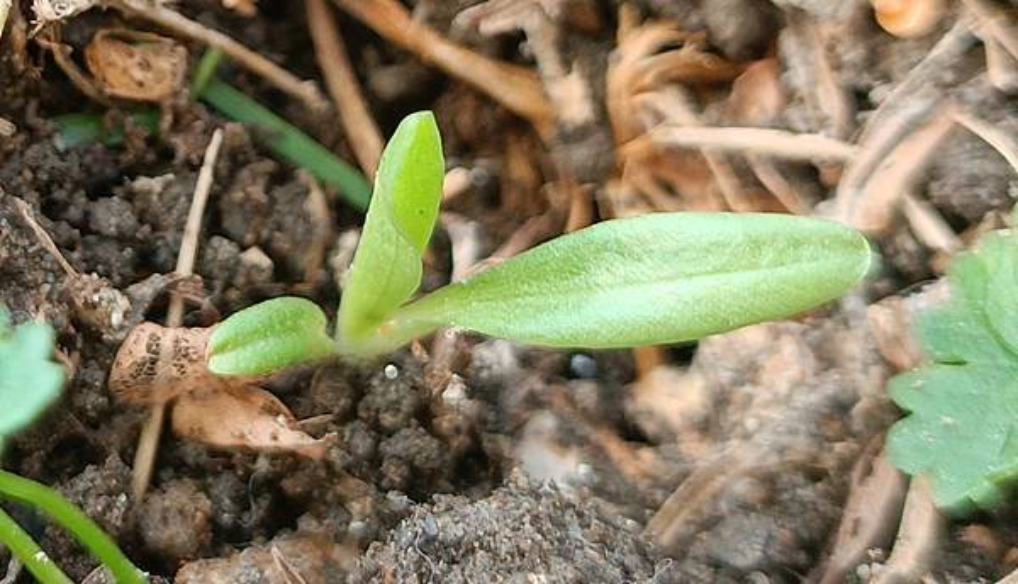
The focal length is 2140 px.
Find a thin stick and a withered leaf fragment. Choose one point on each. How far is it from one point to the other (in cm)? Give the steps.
Thin stick: pixel (175, 316), depth: about 13.5 cm
Withered leaf fragment: pixel (206, 394), depth: about 13.4 cm
Gap across the image: about 0.5 cm
Depth gap = 13.5 - 13.4 = 0.1 cm
Distance = sqrt(gap across the image^2 + depth gap^2) = sqrt(0.5^2 + 0.1^2) = 0.5 cm
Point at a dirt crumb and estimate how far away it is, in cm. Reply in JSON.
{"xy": [175, 520], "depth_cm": 12.8}
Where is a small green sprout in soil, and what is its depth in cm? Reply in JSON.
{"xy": [548, 280], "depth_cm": 13.2}
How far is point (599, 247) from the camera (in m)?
0.130
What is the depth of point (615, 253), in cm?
13.0
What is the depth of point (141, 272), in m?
0.139
